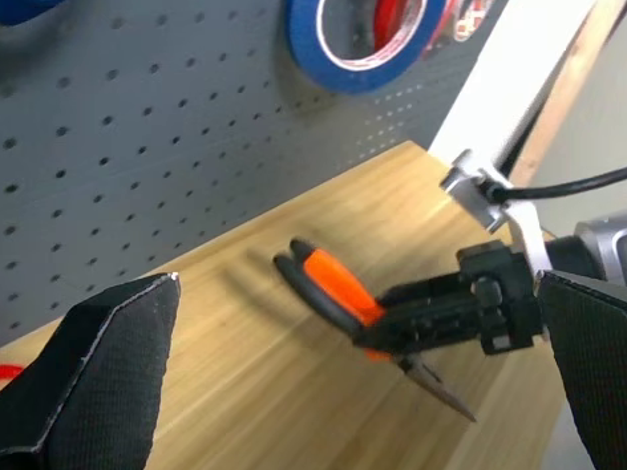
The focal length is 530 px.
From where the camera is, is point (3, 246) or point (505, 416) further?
point (505, 416)

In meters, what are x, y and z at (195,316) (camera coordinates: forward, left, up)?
(0.347, 0.079, -0.055)

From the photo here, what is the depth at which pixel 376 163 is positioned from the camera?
0.58 metres

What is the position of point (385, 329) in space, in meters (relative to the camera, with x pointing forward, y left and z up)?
(0.308, -0.043, -0.056)

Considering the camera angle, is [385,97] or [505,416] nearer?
[505,416]

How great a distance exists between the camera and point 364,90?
15.53 inches

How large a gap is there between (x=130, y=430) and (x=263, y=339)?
0.904ft

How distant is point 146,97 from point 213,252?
145mm

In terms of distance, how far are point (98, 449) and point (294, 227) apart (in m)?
0.38

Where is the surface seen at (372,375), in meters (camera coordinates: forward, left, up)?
(0.358, -0.040, -0.097)

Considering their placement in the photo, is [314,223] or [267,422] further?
[314,223]

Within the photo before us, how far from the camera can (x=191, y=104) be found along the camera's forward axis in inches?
12.29

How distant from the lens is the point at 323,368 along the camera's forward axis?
349mm

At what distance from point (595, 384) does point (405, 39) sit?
0.33m

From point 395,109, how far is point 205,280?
30.5 cm

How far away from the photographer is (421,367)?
35.7 cm

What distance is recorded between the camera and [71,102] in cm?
24.6

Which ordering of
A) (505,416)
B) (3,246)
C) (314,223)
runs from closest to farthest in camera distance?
(3,246) → (505,416) → (314,223)

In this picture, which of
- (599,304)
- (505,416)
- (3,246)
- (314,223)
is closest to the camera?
(599,304)

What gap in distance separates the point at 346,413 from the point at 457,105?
537 millimetres

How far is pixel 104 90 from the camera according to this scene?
0.26m

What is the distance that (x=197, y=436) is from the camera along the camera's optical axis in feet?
0.95

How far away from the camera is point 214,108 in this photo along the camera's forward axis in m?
0.33
